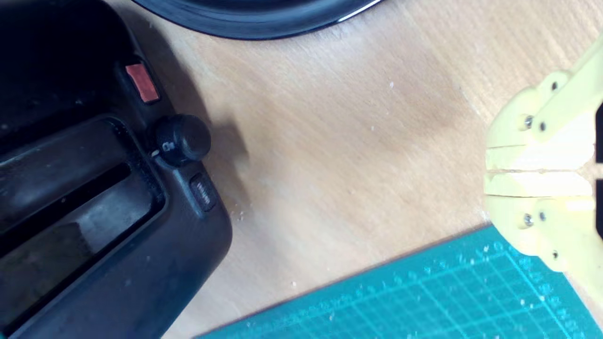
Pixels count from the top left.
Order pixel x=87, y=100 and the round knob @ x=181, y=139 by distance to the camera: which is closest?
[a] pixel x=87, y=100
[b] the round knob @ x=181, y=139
[a] pixel x=87, y=100
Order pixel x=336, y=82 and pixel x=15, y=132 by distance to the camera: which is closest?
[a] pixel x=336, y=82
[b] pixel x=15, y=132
[b] pixel x=15, y=132
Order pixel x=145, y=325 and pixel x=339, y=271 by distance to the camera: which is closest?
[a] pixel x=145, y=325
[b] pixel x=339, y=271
[a] pixel x=145, y=325
